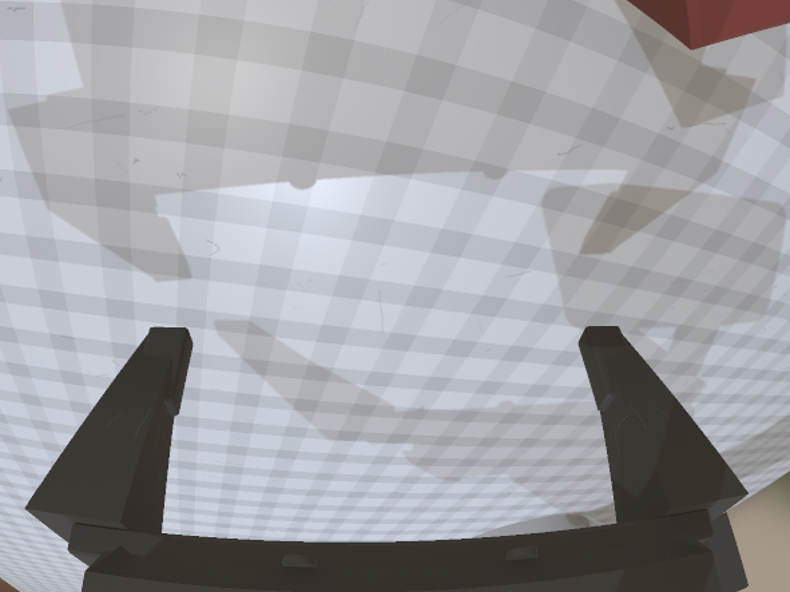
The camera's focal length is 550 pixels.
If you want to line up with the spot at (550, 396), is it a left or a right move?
right
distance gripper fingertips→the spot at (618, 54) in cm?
7.7 centimetres
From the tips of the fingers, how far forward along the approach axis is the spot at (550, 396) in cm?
2.1 centimetres
